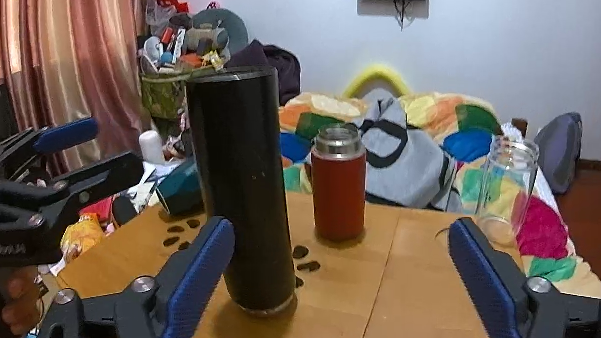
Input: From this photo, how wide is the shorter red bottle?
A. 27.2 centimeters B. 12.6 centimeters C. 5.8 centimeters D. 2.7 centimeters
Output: C
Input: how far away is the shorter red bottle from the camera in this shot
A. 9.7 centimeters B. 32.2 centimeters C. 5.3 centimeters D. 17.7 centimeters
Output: B
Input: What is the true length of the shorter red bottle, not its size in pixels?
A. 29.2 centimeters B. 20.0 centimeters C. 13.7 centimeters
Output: C
